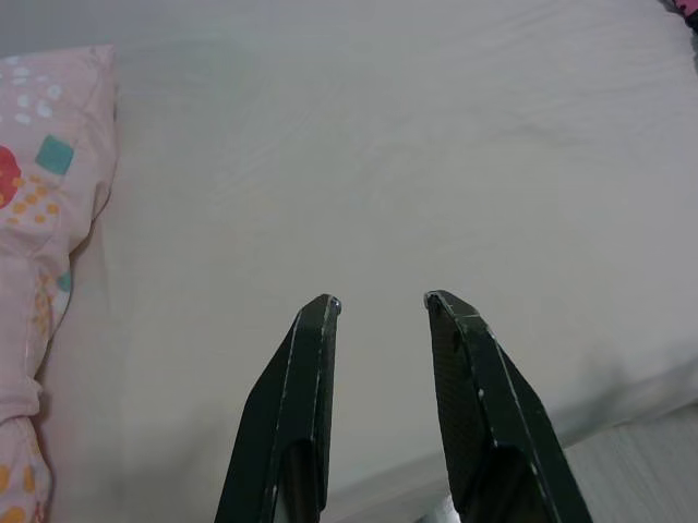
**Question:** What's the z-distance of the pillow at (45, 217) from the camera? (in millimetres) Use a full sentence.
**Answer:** The depth of the pillow at (45, 217) is 382 millimetres.

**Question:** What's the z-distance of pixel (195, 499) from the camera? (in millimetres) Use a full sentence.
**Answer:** The depth of pixel (195, 499) is 304 millimetres.

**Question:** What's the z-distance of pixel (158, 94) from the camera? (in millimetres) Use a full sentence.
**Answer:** The depth of pixel (158, 94) is 524 millimetres.

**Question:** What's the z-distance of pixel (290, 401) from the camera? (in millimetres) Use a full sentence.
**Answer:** The depth of pixel (290, 401) is 72 millimetres.

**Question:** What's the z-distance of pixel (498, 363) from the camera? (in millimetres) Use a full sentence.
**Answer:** The depth of pixel (498, 363) is 78 millimetres.

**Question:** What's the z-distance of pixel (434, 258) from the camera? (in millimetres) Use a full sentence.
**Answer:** The depth of pixel (434, 258) is 391 millimetres.

